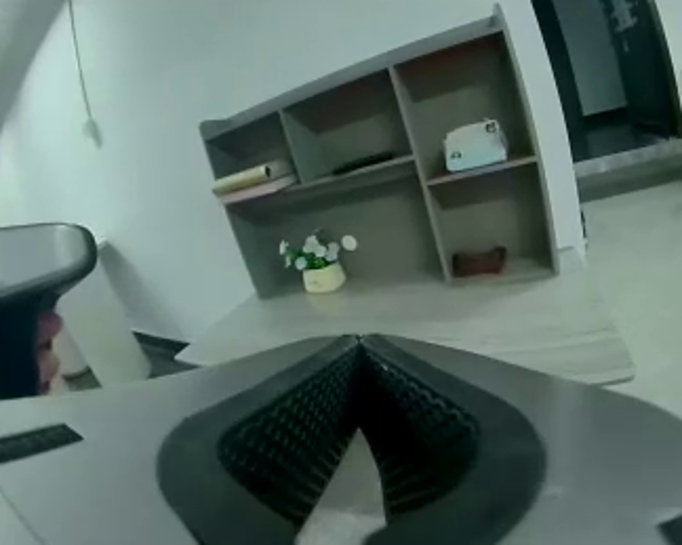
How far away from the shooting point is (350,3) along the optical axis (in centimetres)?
60.0

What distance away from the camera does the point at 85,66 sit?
1.157 m

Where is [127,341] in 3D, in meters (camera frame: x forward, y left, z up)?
(1.530, 1.072, -0.401)

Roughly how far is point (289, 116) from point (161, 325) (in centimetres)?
148.4

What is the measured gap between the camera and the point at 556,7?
2.143m

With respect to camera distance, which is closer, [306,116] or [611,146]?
[306,116]

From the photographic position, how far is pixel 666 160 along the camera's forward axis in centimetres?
195.2

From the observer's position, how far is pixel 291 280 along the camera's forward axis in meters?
1.081

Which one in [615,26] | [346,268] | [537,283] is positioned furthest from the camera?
[615,26]

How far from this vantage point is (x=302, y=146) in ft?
2.507

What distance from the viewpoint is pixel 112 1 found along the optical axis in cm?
91.3

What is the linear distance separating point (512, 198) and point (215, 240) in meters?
1.021

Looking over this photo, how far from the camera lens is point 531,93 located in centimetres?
55.1

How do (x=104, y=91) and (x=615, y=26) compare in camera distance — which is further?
(x=615, y=26)

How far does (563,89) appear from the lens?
2.596m

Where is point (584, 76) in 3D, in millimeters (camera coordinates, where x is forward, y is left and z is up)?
(2420, -2673, 1963)

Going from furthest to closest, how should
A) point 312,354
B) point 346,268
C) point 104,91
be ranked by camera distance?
point 104,91, point 346,268, point 312,354

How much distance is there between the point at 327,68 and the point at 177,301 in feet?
4.242

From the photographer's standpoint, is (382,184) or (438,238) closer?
(438,238)

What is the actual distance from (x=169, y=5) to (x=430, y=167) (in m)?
1.098

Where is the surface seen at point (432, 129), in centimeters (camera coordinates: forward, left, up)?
(68.4, -22.0, 33.5)

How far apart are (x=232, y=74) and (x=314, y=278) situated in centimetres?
67.9

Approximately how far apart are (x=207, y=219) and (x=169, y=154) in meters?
0.300
